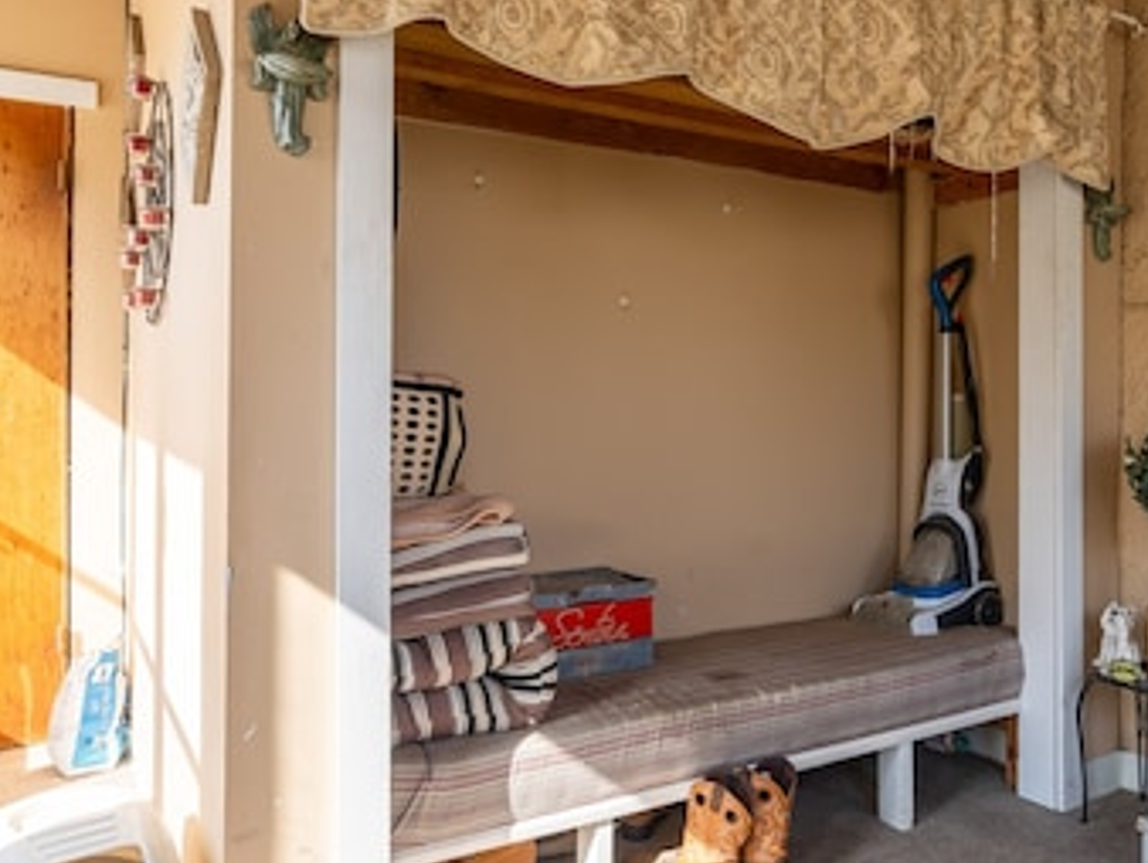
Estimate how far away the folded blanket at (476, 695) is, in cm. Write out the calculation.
Edges: (392, 696), (560, 675)
Actual size ≈ 35.4 cm
Size in the image = √((560 − 392)² + (696 − 675)²) = 169 px
Focal length ≈ 990 px
Depth = focal length × actual size ÷ size in the image = 990 × 35.4 ÷ 169 = 207.4 cm
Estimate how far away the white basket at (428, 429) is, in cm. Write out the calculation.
Edges: (421, 375), (422, 498)
Actual size ≈ 28.7 cm
Size in the image = √((422 − 421)² + (498 − 375)²) = 123 px
Depth = focal length × actual size ÷ size in the image = 990 × 28.7 ÷ 123 = 231.0 cm
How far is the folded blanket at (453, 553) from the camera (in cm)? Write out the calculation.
Edges: (392, 568), (528, 542)
Actual size ≈ 29.0 cm
Size in the image = √((528 − 392)² + (568 − 542)²) = 138 px
Depth = focal length × actual size ÷ size in the image = 990 × 29.0 ÷ 138 = 208.0 cm
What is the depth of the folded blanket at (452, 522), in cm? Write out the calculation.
Edges: (389, 535), (513, 506)
Actual size ≈ 26.9 cm
Size in the image = √((513 − 389)² + (535 − 506)²) = 127 px
Depth = focal length × actual size ÷ size in the image = 990 × 26.9 ÷ 127 = 209.7 cm
